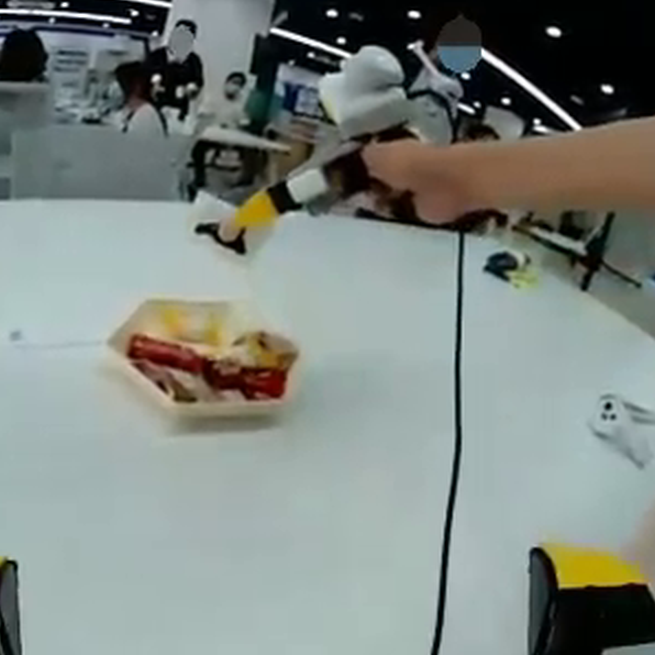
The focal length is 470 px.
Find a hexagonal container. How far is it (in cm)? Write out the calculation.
Position in the image: (196, 326)
Edge pixels: (110, 361), (300, 361)
Apparent span = 300 - 110 = 190 px
Physical span ≈ 20.6 cm
Depth = focal length · physical span / apparent span = 470 · 20.6 / 190 = 51.0 cm
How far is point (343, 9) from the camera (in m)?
4.577
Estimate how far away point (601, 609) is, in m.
0.067
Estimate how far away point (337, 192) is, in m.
0.369
